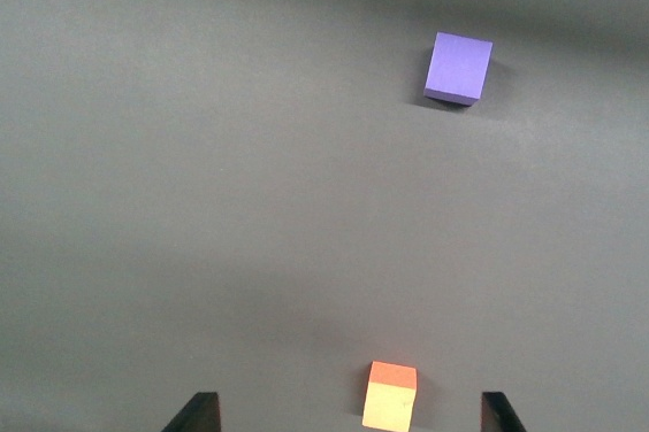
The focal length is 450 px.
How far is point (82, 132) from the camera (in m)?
0.587
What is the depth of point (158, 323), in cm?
62.9
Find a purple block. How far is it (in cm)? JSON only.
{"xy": [457, 68], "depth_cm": 48.2}
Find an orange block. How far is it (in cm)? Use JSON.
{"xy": [390, 395], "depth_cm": 56.0}
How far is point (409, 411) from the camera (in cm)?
56.2
